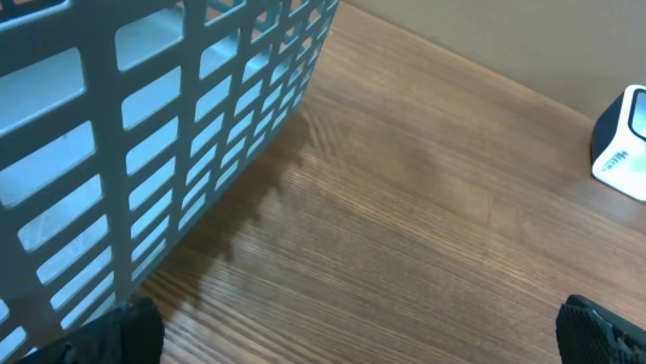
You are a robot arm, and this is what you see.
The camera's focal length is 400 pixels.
You point straight at the basket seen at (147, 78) after moving 6cm left and 5cm up.
The forward distance from the fingertips along the gripper's pointing direction to the basket is 5cm.
